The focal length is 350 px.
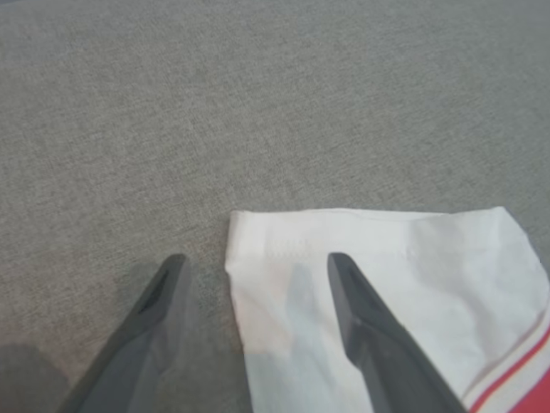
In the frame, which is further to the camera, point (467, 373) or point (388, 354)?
point (467, 373)

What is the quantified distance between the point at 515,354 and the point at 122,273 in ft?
0.53

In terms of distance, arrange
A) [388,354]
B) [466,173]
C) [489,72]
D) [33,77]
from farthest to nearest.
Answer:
[489,72] > [466,173] > [33,77] > [388,354]

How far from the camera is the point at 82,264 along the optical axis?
4.47 inches

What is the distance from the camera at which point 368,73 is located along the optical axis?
19.8 cm

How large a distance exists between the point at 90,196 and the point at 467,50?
0.23m

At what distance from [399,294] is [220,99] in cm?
11.5

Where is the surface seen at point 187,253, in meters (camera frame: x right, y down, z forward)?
(-0.032, 0.017, 0.126)

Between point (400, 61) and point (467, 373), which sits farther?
point (400, 61)

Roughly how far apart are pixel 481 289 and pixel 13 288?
175 mm

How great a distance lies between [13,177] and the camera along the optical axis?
118 millimetres

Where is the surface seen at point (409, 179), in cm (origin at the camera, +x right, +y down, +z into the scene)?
(6.6, -1.3, 17.5)

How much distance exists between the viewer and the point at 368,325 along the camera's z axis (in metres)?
0.08

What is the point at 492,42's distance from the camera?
0.24 m

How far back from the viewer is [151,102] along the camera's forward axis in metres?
0.15

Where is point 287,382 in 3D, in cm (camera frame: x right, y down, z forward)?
(0.5, 6.3, 12.0)

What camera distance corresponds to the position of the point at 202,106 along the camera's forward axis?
6.12 inches

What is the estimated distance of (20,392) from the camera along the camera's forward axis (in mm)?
94

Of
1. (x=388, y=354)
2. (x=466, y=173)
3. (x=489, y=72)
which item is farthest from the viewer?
(x=489, y=72)

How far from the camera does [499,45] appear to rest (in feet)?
0.78

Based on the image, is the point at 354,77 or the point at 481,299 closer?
the point at 481,299

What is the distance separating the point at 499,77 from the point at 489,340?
170mm

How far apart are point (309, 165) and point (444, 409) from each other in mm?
116
